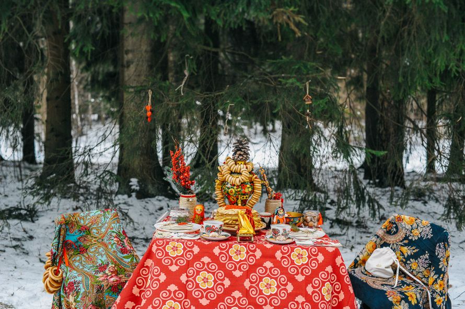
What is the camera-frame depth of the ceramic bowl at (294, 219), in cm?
349.2
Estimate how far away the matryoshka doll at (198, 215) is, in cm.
358.2
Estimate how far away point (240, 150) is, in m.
3.539
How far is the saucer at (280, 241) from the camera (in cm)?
307.2
